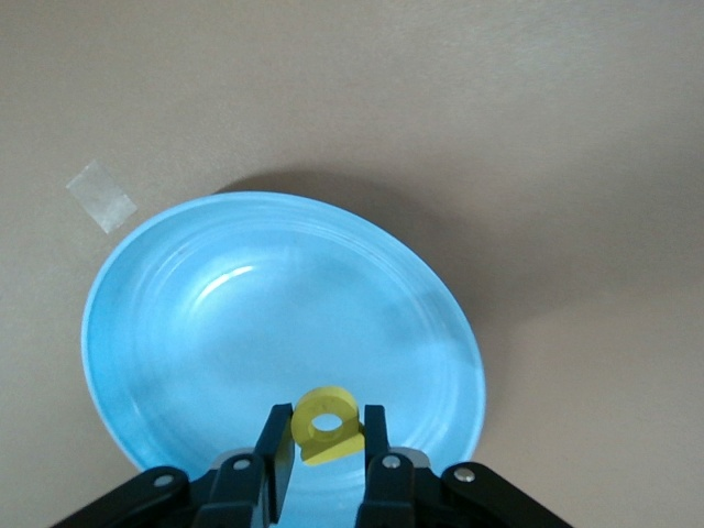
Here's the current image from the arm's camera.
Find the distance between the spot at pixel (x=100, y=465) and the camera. About 27 cm from the camera.
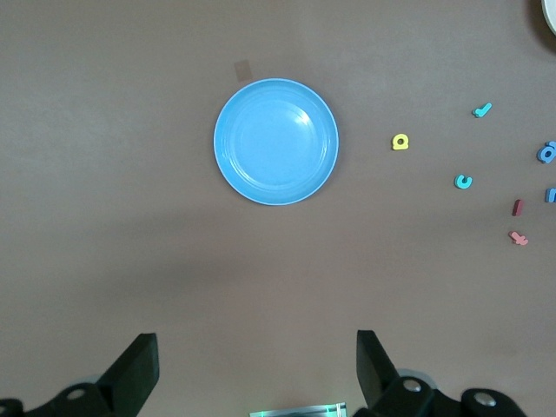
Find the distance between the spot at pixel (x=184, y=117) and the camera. About 55 cm from the camera.
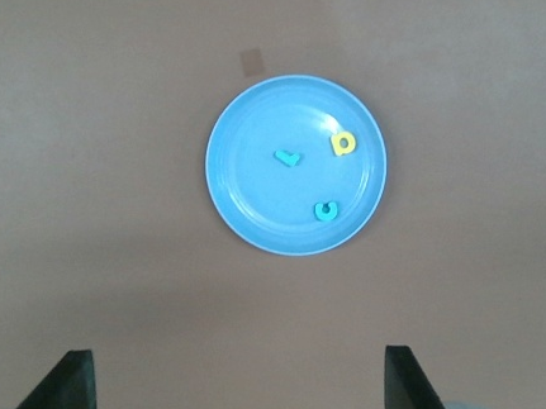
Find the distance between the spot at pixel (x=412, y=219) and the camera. About 56 cm from the camera.
